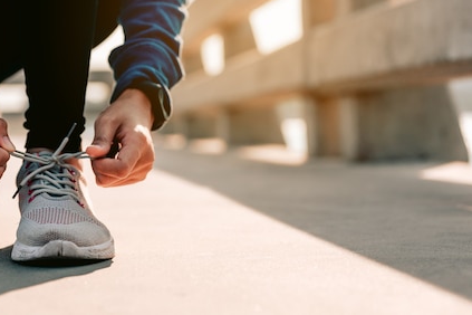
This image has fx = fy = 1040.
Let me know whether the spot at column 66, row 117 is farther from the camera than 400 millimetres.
yes
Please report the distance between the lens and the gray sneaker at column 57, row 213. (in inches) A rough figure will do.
About 41 inches from the camera.
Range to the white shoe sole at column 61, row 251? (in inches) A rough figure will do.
40 inches.
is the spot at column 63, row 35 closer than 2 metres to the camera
yes
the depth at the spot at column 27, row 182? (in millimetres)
Around 1105 millimetres.
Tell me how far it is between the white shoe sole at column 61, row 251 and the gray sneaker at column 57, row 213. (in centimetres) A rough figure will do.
Estimated: 5 centimetres.
